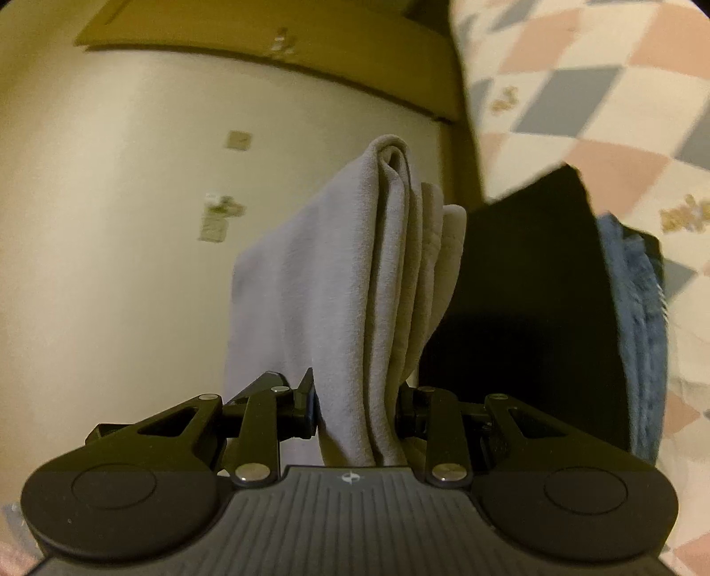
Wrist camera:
Input: Please compare the cream wall at (133,222) and the grey garment at (355,284) and say which is nearer to the camera. Answer in JSON.
Output: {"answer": "grey garment"}
Input: Work out how far the surface at (552,426) is from the camera's viewpoint. [metres] Answer in JSON.
Output: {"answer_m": 0.071}
Input: Where along the depth axis is the surface at (564,57), counting from the camera, in metres? Answer in JSON.
Output: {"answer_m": 0.302}
Input: i need the depth for the surface at (508,94)
[metres] Answer in JSON.
Output: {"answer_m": 0.421}
Input: How far is the surface at (183,341) from me, looking through this camera, in metres? Answer in JSON.
Output: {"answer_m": 0.970}
Input: Depth estimate for the surface at (558,444), please. [metres] Answer in JSON.
Output: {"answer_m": 0.062}
Input: What is the distance between the camera and the surface at (283,153), in metres? Answer in JSON.
Output: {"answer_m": 1.139}
